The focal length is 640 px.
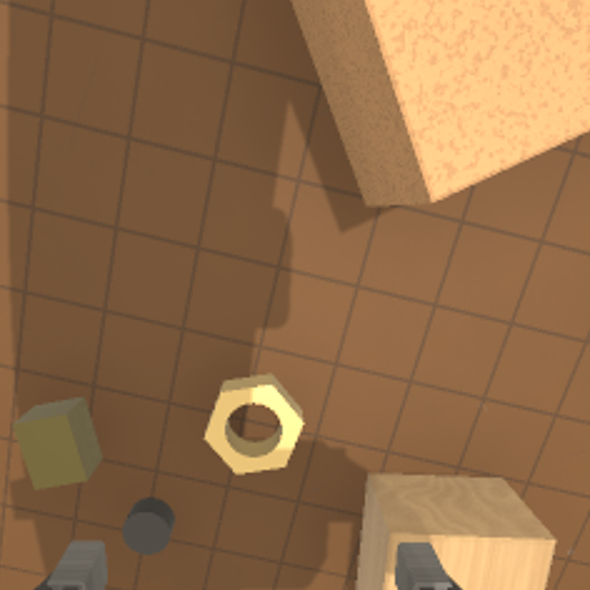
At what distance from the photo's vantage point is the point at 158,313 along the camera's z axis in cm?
23.9

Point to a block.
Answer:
(468, 546)

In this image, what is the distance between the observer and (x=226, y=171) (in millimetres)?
234

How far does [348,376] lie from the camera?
0.800 ft

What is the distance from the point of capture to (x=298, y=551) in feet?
0.825

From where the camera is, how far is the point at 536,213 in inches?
9.45

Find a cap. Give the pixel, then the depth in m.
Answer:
[148,526], 0.234 m

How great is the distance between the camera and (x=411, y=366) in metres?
0.244

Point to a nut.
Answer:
[246, 448]

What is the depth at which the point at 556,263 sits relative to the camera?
0.242 metres

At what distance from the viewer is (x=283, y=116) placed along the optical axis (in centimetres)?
23.3
